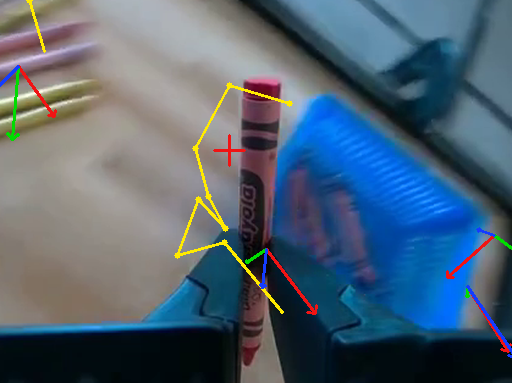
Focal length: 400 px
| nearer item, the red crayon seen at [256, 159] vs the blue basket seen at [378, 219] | The red crayon |
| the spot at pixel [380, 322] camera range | 6.5cm |
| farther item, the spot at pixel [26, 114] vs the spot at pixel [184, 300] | The spot at pixel [26, 114] |
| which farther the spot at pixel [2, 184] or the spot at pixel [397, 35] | The spot at pixel [397, 35] |
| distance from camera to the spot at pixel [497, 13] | 204.7cm |
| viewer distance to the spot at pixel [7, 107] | 23.0cm |
